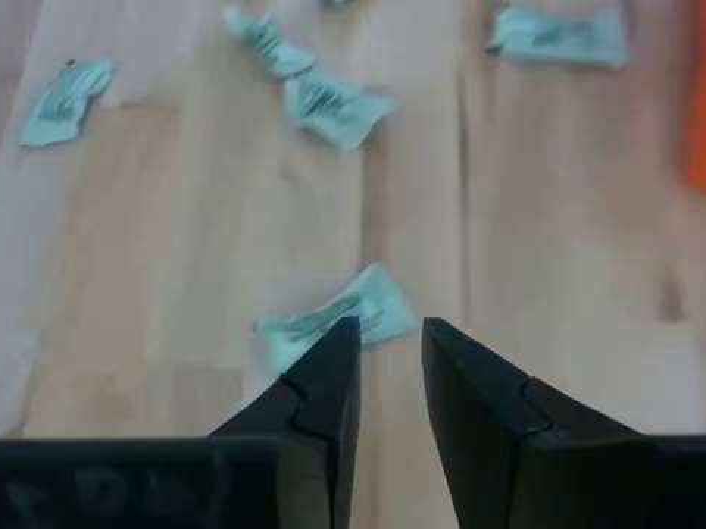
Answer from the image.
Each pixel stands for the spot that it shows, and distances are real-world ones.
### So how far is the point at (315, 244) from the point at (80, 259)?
0.104 m.

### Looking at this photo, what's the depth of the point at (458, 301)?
0.195 m.

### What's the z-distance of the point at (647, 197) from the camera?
0.203 m.

